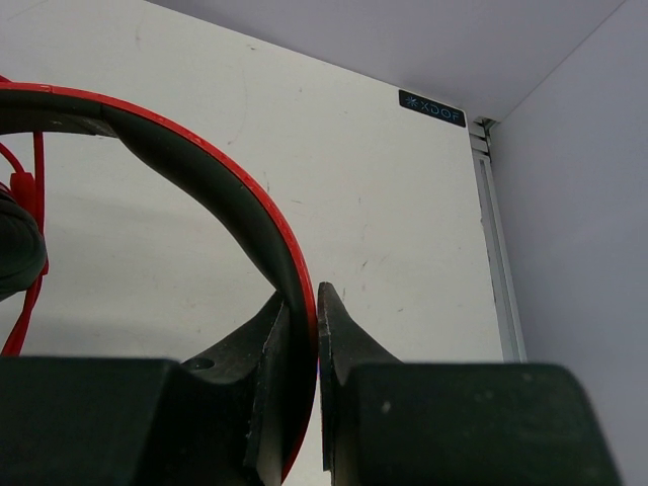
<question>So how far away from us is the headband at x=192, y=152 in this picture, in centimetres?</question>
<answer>11.7 cm</answer>
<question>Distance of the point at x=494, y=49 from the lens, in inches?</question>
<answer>20.2 in</answer>
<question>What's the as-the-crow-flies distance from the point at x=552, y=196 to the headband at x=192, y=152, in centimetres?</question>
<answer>50.1 cm</answer>
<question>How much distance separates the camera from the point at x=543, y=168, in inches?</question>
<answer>20.4 in</answer>
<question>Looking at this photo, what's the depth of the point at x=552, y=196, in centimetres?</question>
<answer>49.6 cm</answer>
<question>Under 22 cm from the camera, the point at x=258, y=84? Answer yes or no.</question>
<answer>No</answer>
